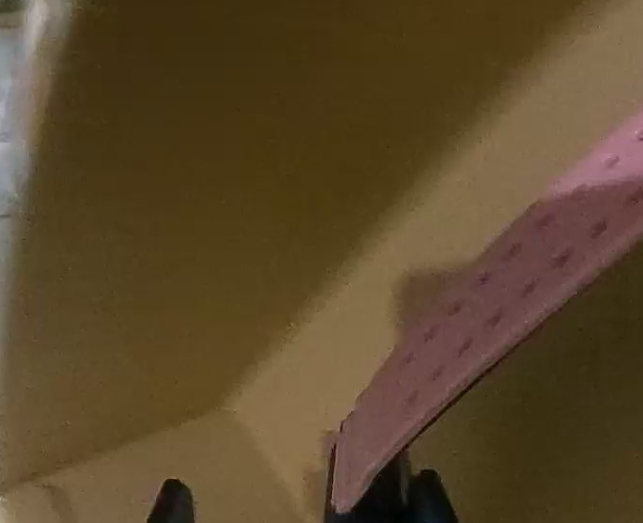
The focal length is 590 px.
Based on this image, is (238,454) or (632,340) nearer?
(632,340)

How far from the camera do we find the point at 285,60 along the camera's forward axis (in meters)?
0.098

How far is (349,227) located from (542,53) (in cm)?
6.7

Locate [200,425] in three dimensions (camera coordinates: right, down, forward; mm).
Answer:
(-48, 64, 221)

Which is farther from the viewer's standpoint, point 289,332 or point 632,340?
point 289,332

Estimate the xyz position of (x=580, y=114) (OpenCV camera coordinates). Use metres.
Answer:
(0.056, -0.033, 0.116)

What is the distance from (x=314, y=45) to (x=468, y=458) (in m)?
0.115

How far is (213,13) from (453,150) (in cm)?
7.6

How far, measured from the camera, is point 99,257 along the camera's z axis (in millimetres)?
115

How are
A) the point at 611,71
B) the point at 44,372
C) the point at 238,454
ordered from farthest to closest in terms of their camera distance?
the point at 238,454 > the point at 44,372 > the point at 611,71

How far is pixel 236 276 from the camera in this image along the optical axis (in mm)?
149

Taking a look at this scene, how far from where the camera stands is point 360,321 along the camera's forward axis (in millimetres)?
173

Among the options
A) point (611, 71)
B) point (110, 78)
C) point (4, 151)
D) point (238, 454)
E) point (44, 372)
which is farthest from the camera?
point (4, 151)

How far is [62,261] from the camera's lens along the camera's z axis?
0.108 meters

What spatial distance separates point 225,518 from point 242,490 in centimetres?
1.3

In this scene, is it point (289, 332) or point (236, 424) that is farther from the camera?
point (236, 424)

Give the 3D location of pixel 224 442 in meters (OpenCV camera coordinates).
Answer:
(-0.038, 0.071, 0.222)

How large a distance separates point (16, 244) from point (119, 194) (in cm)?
2.1

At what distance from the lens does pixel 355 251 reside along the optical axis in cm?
16.6

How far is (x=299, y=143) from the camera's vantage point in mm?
119

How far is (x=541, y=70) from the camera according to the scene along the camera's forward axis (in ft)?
0.396

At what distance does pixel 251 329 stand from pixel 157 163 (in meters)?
0.086

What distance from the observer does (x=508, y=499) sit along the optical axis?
146 mm
